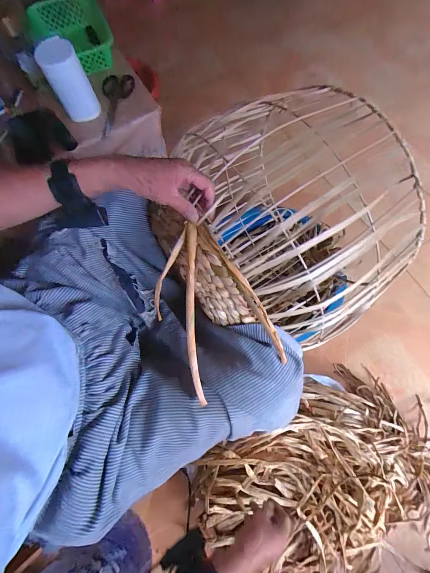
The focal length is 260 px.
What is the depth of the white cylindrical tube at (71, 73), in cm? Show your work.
Edges: (46, 38), (88, 121)
Real span ≈ 21.1 cm
Apparent span = √((88 - 46)² + (121 - 38)²) = 93 px
Depth = focal length · real span / apparent span = 260 · 21.1 / 93 = 59.0 cm
